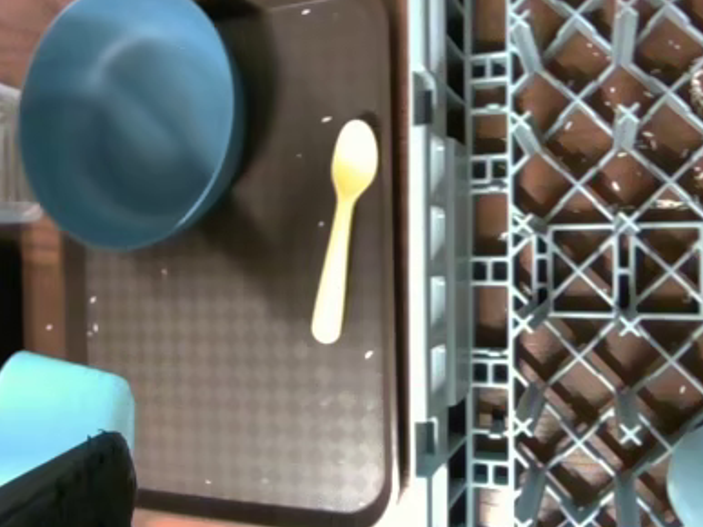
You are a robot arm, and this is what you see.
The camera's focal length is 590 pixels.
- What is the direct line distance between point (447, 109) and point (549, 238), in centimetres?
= 10.3
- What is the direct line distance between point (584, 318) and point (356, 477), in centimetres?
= 20.0
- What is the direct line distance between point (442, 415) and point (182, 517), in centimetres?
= 26.2
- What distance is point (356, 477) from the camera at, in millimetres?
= 432
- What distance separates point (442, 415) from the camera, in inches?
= 13.2
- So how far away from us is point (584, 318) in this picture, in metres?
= 0.363
